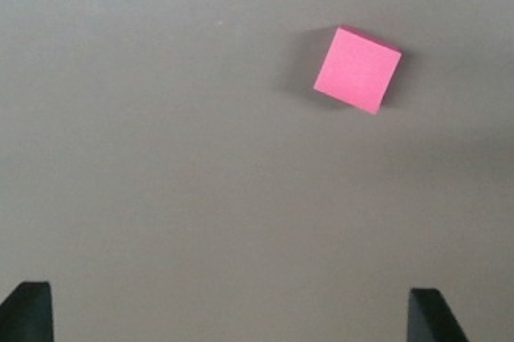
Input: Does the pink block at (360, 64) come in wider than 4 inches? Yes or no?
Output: No
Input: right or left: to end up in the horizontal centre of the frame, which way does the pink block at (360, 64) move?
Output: left
